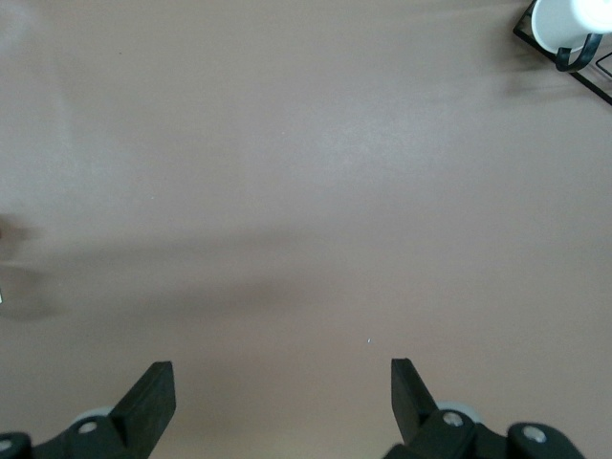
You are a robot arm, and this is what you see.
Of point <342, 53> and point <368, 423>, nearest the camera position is point <342, 53>.
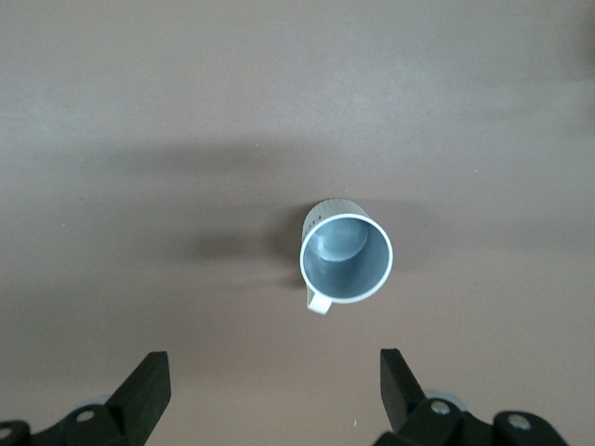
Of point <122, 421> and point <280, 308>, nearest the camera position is point <122, 421>.
